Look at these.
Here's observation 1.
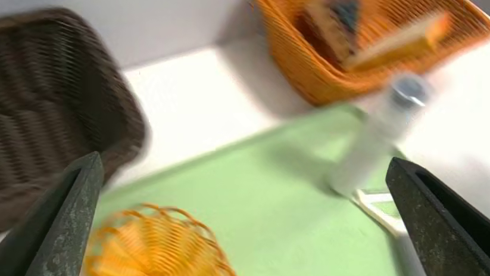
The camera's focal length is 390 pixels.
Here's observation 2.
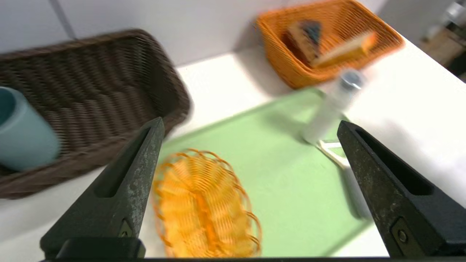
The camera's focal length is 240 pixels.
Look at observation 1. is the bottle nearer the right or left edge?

Right

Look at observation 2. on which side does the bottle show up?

Right

